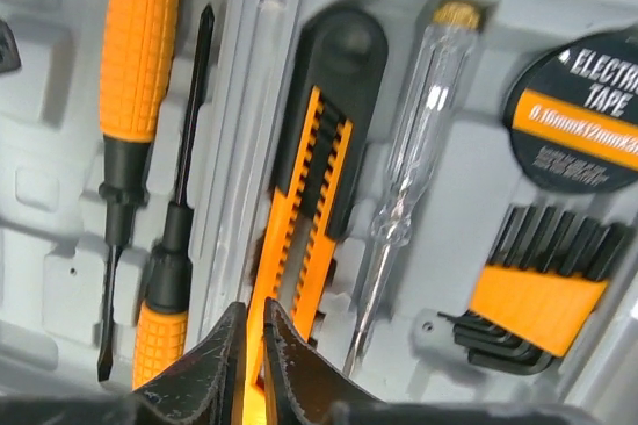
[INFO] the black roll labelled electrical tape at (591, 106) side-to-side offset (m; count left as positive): -0.093
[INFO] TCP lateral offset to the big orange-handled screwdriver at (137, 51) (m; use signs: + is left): 0.036
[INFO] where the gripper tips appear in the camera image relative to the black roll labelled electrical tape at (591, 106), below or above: below
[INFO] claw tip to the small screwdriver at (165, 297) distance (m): 0.039
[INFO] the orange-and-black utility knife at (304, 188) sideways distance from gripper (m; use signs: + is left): -0.016
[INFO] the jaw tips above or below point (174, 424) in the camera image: above
